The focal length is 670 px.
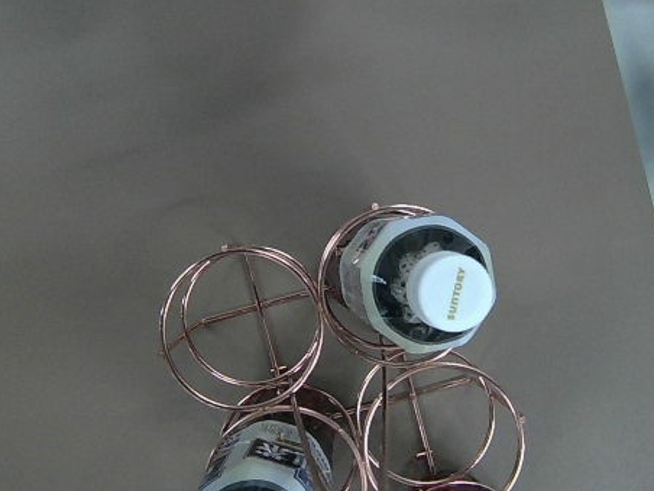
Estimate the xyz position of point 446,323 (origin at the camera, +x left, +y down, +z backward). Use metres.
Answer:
(-0.049, 0.032, -0.277)

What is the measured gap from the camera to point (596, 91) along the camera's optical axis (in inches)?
18.69

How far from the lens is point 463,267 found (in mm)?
276

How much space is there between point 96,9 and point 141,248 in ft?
0.560

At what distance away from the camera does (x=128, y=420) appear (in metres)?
0.475

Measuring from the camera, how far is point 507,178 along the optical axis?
475mm

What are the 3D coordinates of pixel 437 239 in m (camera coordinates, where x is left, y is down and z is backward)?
(-0.052, -0.003, -0.315)

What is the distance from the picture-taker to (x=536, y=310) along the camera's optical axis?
0.476m

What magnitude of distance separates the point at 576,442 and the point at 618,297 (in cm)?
10.7

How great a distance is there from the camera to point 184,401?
47.5 cm

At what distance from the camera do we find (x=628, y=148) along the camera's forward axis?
47.5 centimetres

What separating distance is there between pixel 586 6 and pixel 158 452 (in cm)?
43.6

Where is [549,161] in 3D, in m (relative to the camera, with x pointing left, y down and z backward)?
(-0.157, -0.059, -0.475)

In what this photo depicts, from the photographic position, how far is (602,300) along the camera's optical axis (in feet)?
1.562

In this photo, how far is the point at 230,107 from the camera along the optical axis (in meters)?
0.473

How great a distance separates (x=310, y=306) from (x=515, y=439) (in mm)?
173

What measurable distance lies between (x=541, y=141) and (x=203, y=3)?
257 millimetres

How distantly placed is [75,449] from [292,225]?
0.220 m
